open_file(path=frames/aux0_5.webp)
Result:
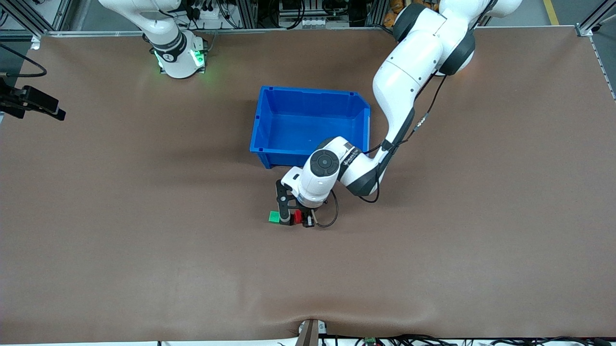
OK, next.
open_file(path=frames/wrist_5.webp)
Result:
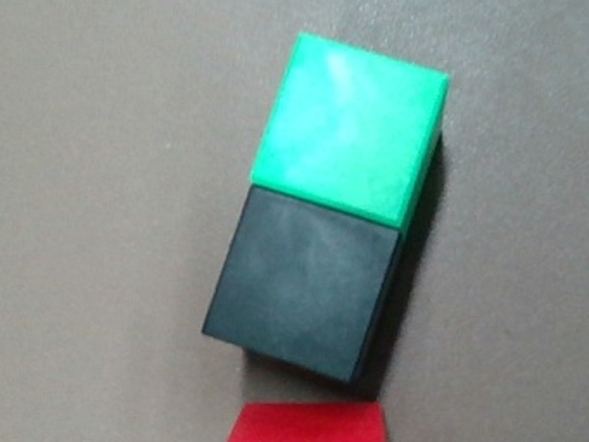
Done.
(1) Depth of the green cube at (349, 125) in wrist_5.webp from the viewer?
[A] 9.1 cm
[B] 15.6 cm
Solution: [B] 15.6 cm
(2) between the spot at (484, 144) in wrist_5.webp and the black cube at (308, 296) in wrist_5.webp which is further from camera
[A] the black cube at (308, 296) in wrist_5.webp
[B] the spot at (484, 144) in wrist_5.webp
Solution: [B] the spot at (484, 144) in wrist_5.webp
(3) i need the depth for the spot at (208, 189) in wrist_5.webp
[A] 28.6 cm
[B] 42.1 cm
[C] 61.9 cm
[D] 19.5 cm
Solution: [D] 19.5 cm
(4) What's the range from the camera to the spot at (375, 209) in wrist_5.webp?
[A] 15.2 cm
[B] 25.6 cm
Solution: [A] 15.2 cm
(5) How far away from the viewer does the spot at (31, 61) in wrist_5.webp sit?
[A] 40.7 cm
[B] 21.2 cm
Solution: [B] 21.2 cm
